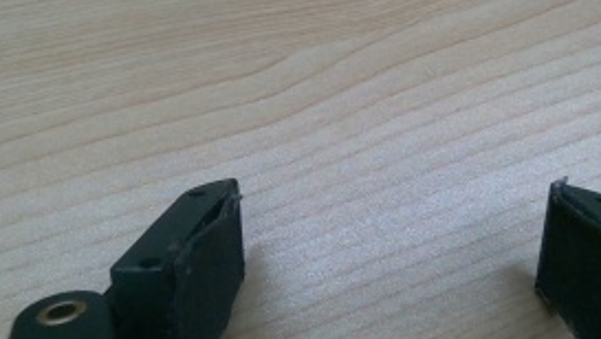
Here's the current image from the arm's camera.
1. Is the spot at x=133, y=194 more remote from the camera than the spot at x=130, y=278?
Yes.
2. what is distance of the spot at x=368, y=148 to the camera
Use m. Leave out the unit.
0.131
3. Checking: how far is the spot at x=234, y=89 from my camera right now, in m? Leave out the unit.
0.142
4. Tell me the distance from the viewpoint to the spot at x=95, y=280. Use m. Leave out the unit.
0.118
